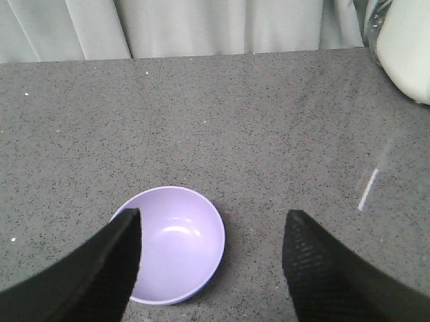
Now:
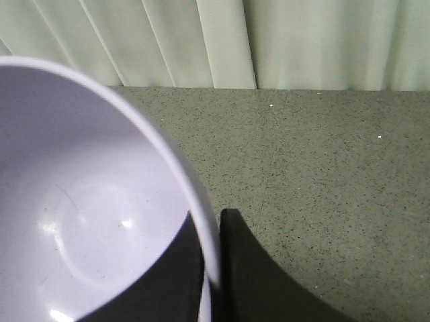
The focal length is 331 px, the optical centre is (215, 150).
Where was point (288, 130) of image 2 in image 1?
[165, 92]
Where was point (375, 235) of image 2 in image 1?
[248, 169]
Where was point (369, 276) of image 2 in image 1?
[246, 203]
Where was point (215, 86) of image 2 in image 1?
[86, 58]
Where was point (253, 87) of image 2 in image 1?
[127, 57]
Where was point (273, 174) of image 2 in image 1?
[154, 132]
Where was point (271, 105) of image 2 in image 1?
[147, 72]
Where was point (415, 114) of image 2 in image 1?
[273, 70]
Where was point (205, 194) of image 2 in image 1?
moved
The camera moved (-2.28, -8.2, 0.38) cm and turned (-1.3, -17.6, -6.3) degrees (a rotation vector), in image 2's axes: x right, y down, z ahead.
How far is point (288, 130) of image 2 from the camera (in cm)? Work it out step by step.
Match in image 1: (165, 92)
Lens distortion: small
Corrected for the turn = (165, 92) rotated by (1.3, 17.6, 6.3) degrees = (274, 84)
Parallax in y = 84 - 130 = -46 px
Pixels from centre = 84 - 150 = -66 px
Depth = (focal length * move down - pixels from centre * move ahead) / parallax = (331 * (-8.2) - (-66) * 0.38) / (-46) = (-2714.2 - (-25.08)) / (-46) = -2689.12 / (-46) = 58.5 cm
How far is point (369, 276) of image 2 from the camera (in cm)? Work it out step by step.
Match in image 1: (246, 203)
Lens distortion: small
Corrected for the turn = (246, 203) rotated by (1.3, 17.6, 6.3) degrees = (348, 208)
Parallax in y = 208 - 276 = -68 px
Pixels from centre = 208 - 150 = 58 px
Depth = (focal length * move down - pixels from centre * move ahead) / parallax = (331 * (-8.2) - 58 * 0.38) / (-68) = (-2714.2 - 22.04) / (-68) = -2736.24 / (-68) = 40.2 cm
